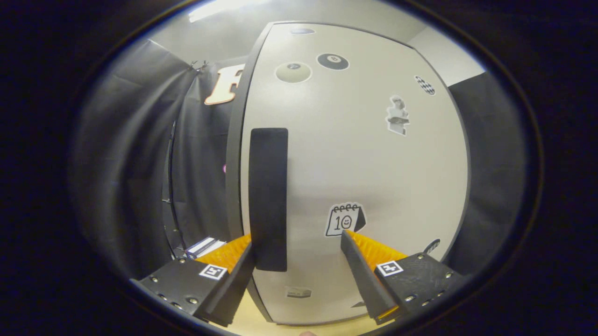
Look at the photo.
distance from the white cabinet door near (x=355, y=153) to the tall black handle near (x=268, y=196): 0.094 metres
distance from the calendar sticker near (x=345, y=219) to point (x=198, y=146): 0.726 metres
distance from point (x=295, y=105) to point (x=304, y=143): 0.049 metres
